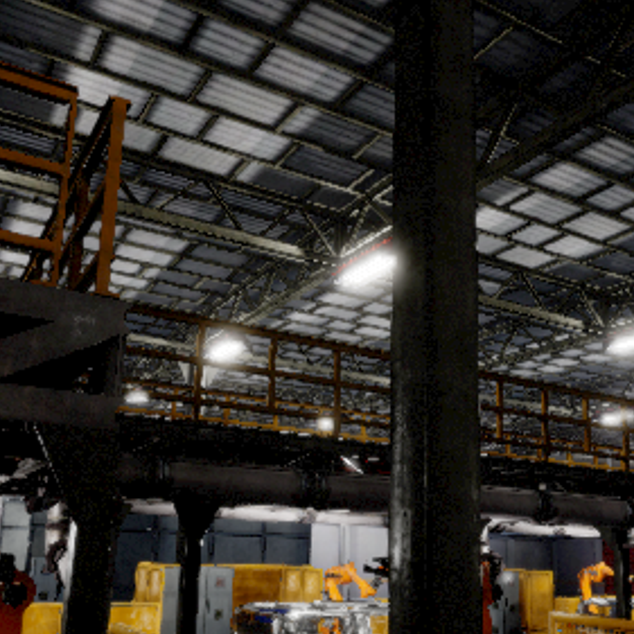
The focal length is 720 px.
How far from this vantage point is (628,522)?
11.4 metres

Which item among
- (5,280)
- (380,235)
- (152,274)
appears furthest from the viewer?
(152,274)

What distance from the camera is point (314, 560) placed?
121 feet

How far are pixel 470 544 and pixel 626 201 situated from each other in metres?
11.1

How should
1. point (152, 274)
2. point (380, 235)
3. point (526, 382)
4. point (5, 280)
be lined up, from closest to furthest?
1. point (5, 280)
2. point (526, 382)
3. point (380, 235)
4. point (152, 274)

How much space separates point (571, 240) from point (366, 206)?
186 inches

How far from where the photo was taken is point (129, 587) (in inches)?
903

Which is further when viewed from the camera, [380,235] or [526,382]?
[380,235]

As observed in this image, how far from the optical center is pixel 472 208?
5002 millimetres

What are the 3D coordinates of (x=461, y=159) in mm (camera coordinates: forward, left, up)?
(5066, -992, 1044)

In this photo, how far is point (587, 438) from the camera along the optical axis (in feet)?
39.5

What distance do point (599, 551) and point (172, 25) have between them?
4174 cm

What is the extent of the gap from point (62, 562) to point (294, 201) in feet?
27.2

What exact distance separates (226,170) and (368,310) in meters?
7.94

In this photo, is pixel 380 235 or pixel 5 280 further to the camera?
pixel 380 235

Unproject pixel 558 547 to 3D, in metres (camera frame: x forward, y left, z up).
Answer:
(45.11, -15.68, -15.06)

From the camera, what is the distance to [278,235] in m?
15.6

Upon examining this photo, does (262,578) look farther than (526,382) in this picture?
Yes

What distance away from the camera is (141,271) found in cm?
1775

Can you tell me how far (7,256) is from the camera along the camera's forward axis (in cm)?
1721

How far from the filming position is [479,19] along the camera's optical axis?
30.7 ft

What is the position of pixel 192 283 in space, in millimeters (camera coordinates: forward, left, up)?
(18478, 3110, 744)

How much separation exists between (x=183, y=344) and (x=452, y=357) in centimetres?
1625
